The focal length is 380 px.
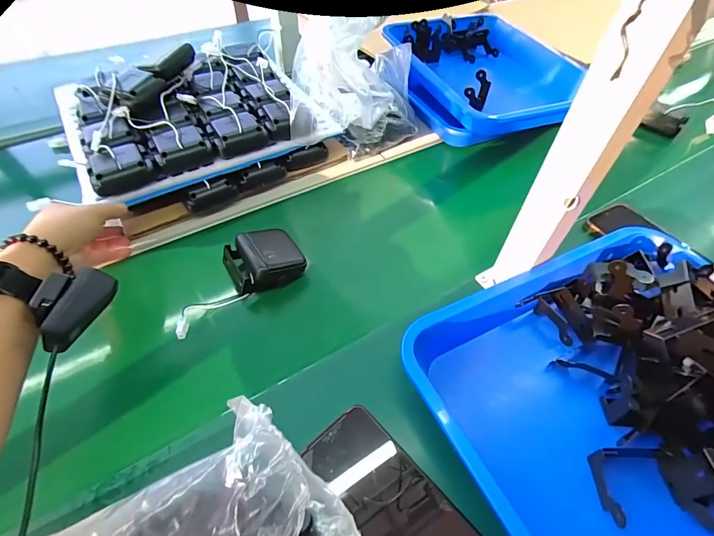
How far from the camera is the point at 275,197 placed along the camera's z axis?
1.834ft

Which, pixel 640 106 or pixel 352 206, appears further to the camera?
pixel 352 206

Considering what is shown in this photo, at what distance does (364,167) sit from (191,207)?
27.2cm

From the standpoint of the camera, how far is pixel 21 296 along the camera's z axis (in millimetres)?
290

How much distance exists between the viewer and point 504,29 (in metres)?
0.774

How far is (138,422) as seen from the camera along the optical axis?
35.7cm

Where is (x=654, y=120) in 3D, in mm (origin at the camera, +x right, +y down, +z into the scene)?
(528, -263, 673)

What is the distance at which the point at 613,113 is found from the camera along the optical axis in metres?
0.287

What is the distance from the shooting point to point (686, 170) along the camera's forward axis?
0.699 metres

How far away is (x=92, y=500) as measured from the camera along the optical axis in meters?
0.307

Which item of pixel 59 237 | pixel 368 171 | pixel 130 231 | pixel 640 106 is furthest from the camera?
pixel 368 171

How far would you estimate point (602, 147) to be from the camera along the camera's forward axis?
0.998ft

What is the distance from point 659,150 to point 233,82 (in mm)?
765

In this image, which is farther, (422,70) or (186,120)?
(422,70)

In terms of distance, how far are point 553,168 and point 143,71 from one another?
0.540 metres

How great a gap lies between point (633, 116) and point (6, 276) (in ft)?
1.628

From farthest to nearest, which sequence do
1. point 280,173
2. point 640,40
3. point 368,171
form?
point 368,171 > point 280,173 > point 640,40

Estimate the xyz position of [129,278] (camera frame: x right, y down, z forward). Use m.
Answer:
(-0.296, 0.014, 0.493)

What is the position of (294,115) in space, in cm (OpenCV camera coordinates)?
(-8.6, -20.8, 51.9)

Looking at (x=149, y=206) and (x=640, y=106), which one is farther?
(x=149, y=206)

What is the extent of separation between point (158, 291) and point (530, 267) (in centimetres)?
48.5

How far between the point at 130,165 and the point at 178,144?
60 millimetres

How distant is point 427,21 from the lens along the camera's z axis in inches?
28.88
